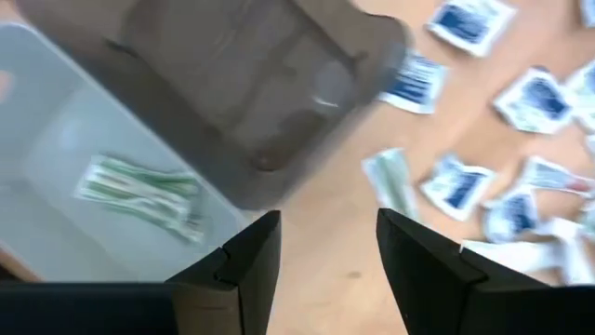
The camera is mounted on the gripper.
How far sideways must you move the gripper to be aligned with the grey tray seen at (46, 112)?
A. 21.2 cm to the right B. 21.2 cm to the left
B
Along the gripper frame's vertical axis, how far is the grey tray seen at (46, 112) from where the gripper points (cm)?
1.5 cm up
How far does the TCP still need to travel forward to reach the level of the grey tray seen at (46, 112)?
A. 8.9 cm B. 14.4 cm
B
